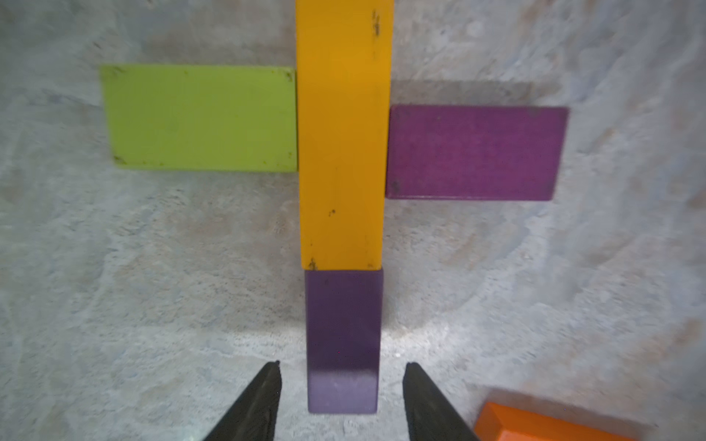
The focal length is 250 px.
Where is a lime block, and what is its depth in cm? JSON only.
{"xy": [202, 118], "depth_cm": 7.8}
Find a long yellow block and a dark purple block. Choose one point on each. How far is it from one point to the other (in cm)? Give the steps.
Long yellow block: at (341, 134), depth: about 7.8 cm
Dark purple block: at (343, 325), depth: about 9.3 cm
Gap in the image plane: about 6.2 cm
Depth gap = 9.3 - 7.8 = 1.5 cm
Total distance = sqrt(gap in the image plane^2 + depth gap^2) = sqrt(6.2^2 + 1.5^2) = 6.4 cm
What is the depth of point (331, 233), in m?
0.09
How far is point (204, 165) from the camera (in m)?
0.08
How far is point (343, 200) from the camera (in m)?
0.08
